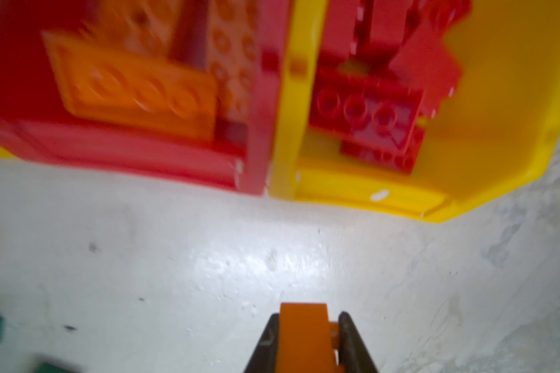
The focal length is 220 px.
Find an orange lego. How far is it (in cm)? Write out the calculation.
Pixel: (116, 87)
Edges: (117, 123), (136, 54)
Span in pixels = sqrt((136 - 117)^2 + (123 - 54)^2) = 72 px
True span: about 3.3 cm
Distance from the camera = focal length * true span / span in pixels = 220 * 3.3 / 72 = 10.1 cm
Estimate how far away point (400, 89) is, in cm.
11.8
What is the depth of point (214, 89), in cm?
11.7
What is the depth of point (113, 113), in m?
0.111
